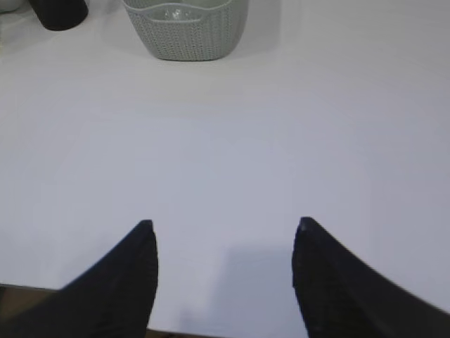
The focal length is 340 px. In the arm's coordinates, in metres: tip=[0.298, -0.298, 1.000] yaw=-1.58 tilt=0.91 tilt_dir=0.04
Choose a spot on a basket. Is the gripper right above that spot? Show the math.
Basket: at (186, 32)
Where the gripper would land: (234, 295)
Offset right in the image ≈ -0.053 m
Offset up in the image ≈ 0.315 m
Image right, in the arm's axes = (cos(yaw), sin(yaw)) = (cos(-1.58), sin(-1.58)) = (-0.009, -1.000)
Image up, in the arm's axes = (-sin(yaw), cos(yaw)) = (1.000, -0.009)
Move = offset right × image right + offset up × image up = -0.053 × (-0.009, -1.000) + 0.315 × (1.000, -0.009) = (0.315, 0.050) m
New position = tip + move = (0.298, -0.298) + (0.315, 0.050) = (0.613, -0.248) m
Distance to move = √(0.315² + 0.050²) = 0.319 m
Lined up (within 0.02 m)? 0.319 ≥ 0.02, so no
